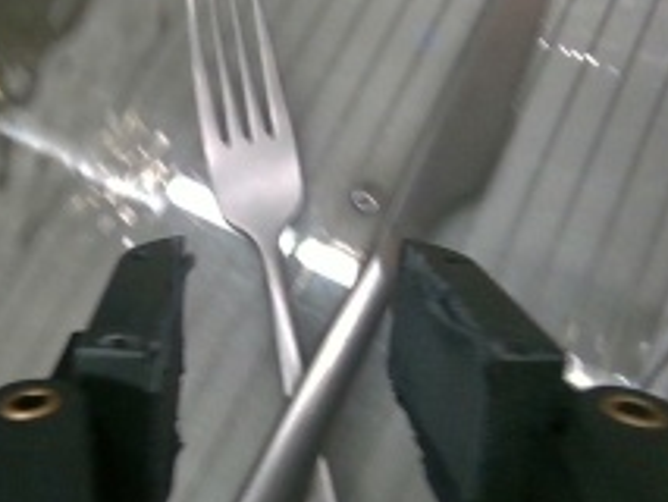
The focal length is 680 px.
Prompt: Give me the range from the camera to point (572, 89).
A. 345 mm
B. 194 mm
Response: B

Prompt: Estimate the camera's range to the table knife at (481, 101).
A. 88 mm
B. 191 mm
Response: B

Prompt: Depth reading at the steel fork at (239, 133)?
A. 85 mm
B. 183 mm
Response: B

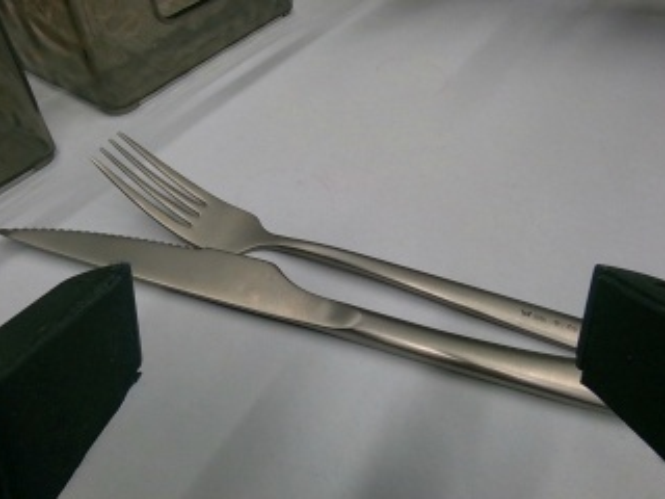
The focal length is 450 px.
Prompt: Give me the range from the camera to the fork at (314, 250).
A. 165 mm
B. 560 mm
C. 304 mm
Response: A

Prompt: Estimate the camera's range to point (395, 329).
A. 312 mm
B. 212 mm
C. 144 mm
Response: C

Prompt: Depth reading at point (115, 80)?
A. 196 mm
B. 1847 mm
C. 414 mm
D. 874 mm
Response: A

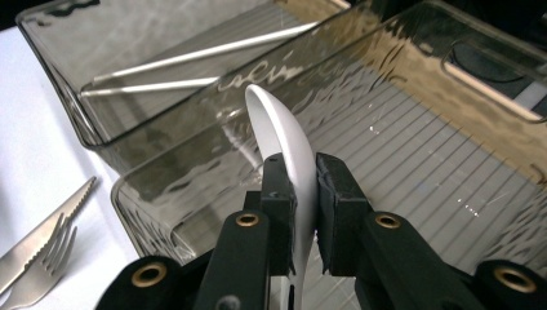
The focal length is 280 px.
Prompt: Give me the range from the camera to point (318, 167).
A. 96 mm
B. 61 mm
C. 39 mm
Response: A

Prompt: Estimate the camera's range to point (436, 225).
A. 197 mm
B. 375 mm
Response: A

Prompt: Depth reading at point (176, 132)?
A. 47 mm
B. 174 mm
C. 335 mm
D. 90 mm
Response: B

